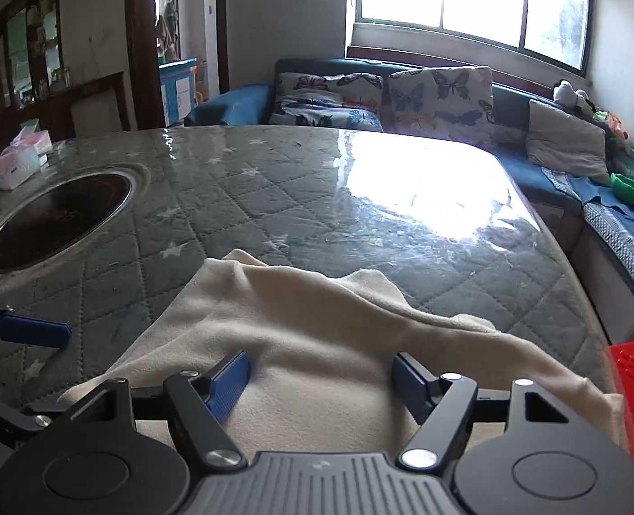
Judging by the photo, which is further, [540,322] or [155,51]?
[155,51]

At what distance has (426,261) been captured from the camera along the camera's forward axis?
0.824 feet

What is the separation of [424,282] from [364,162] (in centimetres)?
23.0

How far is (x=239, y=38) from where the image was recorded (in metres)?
1.803

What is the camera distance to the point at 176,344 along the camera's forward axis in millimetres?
156

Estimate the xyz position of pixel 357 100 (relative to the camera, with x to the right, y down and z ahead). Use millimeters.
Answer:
(223, -880, 1703)

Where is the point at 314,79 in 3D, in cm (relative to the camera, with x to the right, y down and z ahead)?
(-1.6, -101.5, 170.4)

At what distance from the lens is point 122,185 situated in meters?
0.382

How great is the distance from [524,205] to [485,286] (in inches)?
7.65

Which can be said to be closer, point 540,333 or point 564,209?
point 540,333

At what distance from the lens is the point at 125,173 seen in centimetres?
41.4

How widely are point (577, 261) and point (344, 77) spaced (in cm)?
156.3

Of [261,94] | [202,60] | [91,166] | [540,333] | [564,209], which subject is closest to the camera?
[540,333]

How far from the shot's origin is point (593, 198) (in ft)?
3.796

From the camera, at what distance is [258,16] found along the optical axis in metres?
1.699

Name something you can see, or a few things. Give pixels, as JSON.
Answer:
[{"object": "tissue pack", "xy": [17, 160]}]

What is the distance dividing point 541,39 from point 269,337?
10.419ft

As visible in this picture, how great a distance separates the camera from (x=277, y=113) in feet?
5.448
